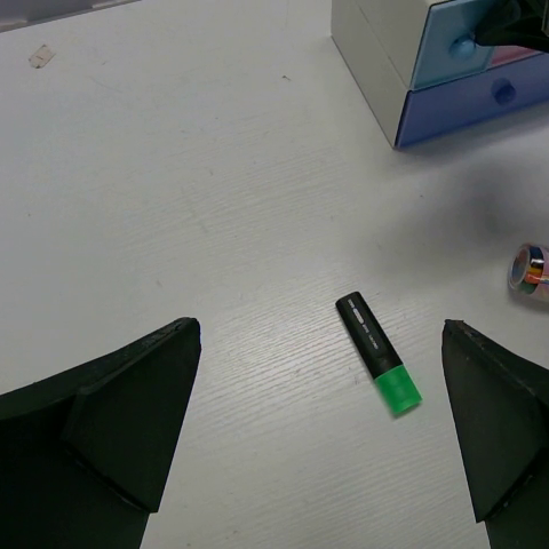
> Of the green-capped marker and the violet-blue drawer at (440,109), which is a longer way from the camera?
violet-blue drawer
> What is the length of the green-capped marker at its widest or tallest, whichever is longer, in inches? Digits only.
4.1
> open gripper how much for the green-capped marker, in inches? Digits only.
1.0
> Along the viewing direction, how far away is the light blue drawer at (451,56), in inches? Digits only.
14.4
